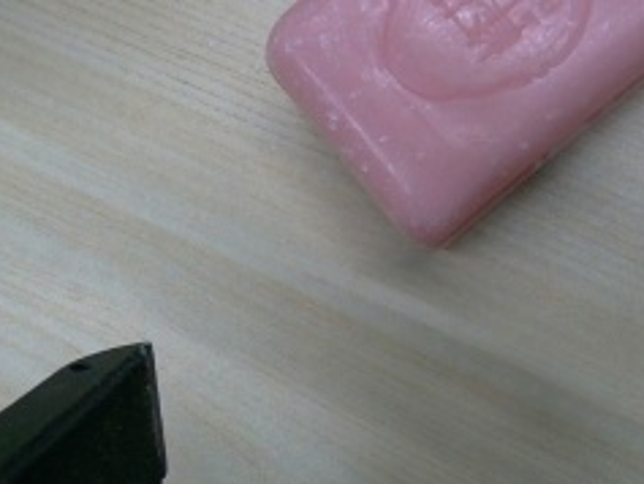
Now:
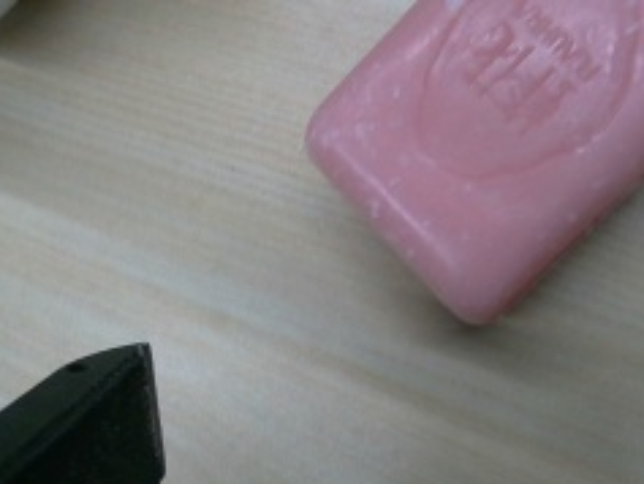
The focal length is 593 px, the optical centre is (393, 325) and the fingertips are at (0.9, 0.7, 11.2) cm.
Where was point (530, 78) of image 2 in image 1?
[495, 7]
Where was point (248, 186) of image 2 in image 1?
[200, 101]
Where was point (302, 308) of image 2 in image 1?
[247, 230]
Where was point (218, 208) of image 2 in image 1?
[165, 120]
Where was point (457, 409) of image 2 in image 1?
[396, 340]
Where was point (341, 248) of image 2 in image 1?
[291, 173]
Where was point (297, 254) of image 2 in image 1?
[246, 175]
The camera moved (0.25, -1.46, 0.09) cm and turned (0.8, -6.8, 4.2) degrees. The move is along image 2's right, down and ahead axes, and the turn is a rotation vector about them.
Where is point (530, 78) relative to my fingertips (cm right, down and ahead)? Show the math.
Match in image 1: (495, 7)
Lens distortion: small
Corrected for the turn = (495, 7) rotated by (-0.8, 6.8, -4.2) degrees = (544, 0)
Shift in y = 0 − 78 = -78 px
Pixels from centre = 0 − 325 = -325 px
Depth = (focal length × move down − pixels from centre × move ahead) ÷ shift = (593 × (-1.46) − (-325) × 0.09) ÷ (-78) = (-865.78 − (-29.25)) ÷ (-78) = -836.53 ÷ (-78) = 10.7 cm
Right of the camera = (x − centre x) × depth ÷ focal length = (530 − 393) × 10.7 ÷ 593 = 2.5 cm
Down from the camera = (y − centre y) × depth ÷ focal length = (78 − 325) × 10.7 ÷ 593 = -4.5 cm
From the fingertips = (right, down, depth) − fingertips = (2.5, -4.5, 10.7) − (0.9, 0.7, 11.2) = (1.6, -5.2, -0.5) cm
Between the fingers? no
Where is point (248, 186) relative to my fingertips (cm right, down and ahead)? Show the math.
Match in image 1: (200, 101)
Lens distortion: small
Corrected for the turn = (200, 101) rotated by (-0.8, 6.8, -4.2) degrees = (261, 129)
Shift in y = 129 − 186 = -57 px
Pixels from centre = 129 − 325 = -196 px
Depth = (focal length × move down − pixels from centre × move ahead) ÷ shift = (593 × (-1.46) − (-196) × 0.09) ÷ (-57) = (-865.78 − (-17.64)) ÷ (-57) = -848.14 ÷ (-57) = 14.9 cm
Right of the camera = (x − centre x) × depth ÷ focal length = (248 − 393) × 14.9 ÷ 593 = -3.6 cm
Down from the camera = (y − centre y) × depth ÷ focal length = (186 − 325) × 14.9 ÷ 593 = -3.5 cm
From the fingertips = (right, down, depth) − fingertips = (-3.6, -3.5, 14.9) − (0.9, 0.7, 11.2) = (-4.5, -4.2, 3.7) cm
Between the fingers? no
